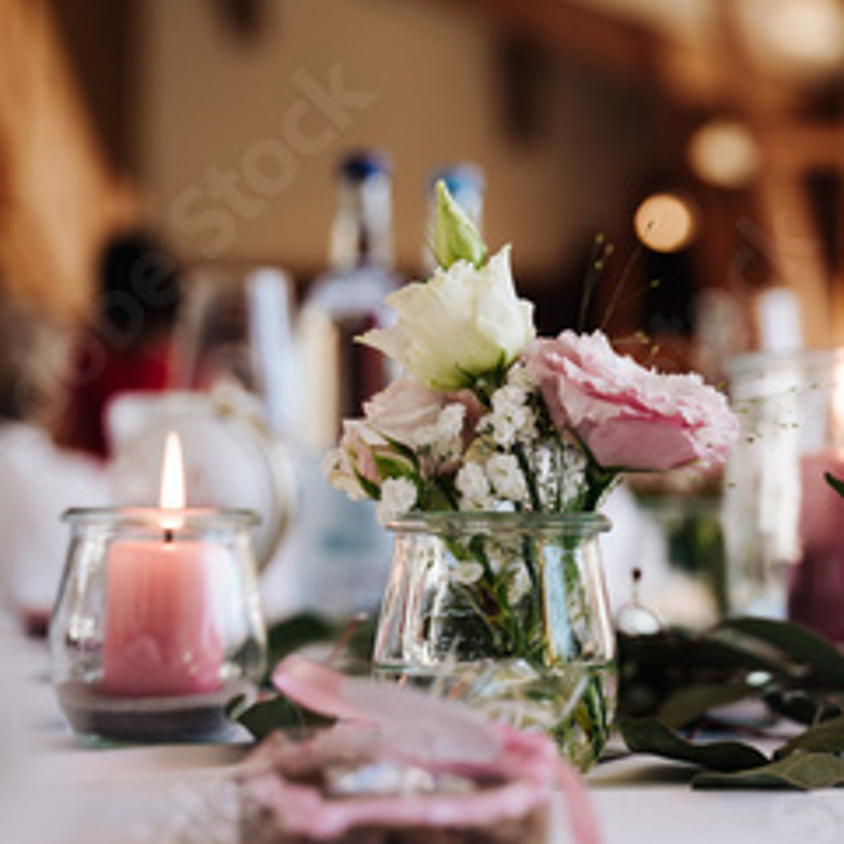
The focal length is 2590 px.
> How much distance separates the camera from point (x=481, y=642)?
80.3 cm
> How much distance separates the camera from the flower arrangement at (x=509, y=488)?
81.4 cm
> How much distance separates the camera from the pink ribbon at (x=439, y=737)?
67.2 cm
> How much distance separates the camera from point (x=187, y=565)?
90.1 cm
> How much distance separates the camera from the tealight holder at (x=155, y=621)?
89.3 cm
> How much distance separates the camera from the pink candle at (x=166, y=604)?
89.3 cm
